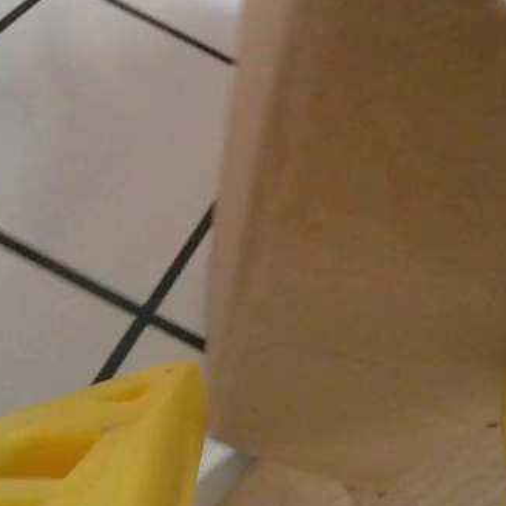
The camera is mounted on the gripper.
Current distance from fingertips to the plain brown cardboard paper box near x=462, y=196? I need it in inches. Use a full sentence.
The gap from the gripper tips to the plain brown cardboard paper box near x=462, y=196 is around 1.7 in.

